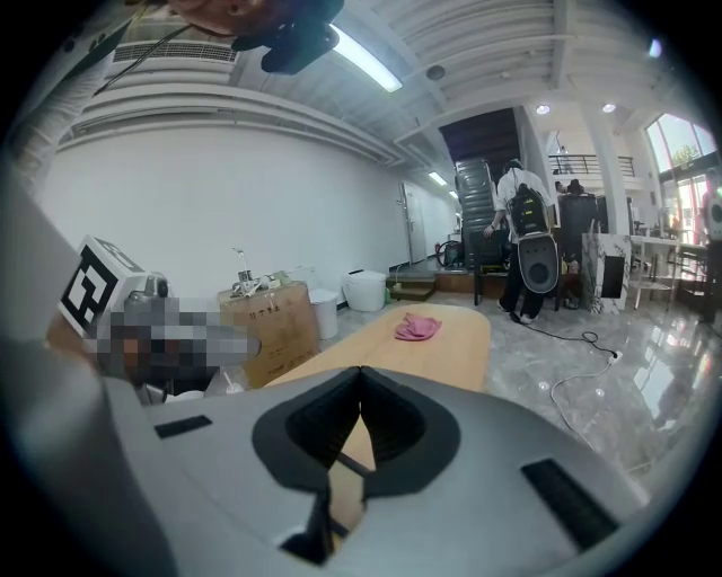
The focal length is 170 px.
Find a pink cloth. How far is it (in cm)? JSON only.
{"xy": [416, 326], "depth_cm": 62.9}
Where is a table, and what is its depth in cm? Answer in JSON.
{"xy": [434, 344], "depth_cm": 52.5}
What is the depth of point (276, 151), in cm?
157.7
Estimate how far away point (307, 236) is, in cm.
195.7
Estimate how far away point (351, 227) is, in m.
2.479
